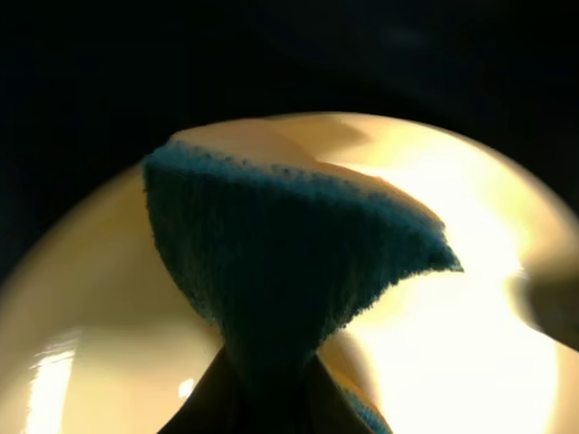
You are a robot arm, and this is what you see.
Input: Find a yellow plate and give the pixel.
Output: (85, 351)
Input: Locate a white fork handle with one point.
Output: White fork handle not visible.
Input: Give the pixel coordinates of the cloth.
Output: (288, 265)
Input: Find the depth of the spot at pixel (77, 256). A rough figure will do. Don't use digits.
Output: Four inches.
Input: how about the spot at pixel (77, 404), is it farther than 3 inches from the camera
Output: Yes.
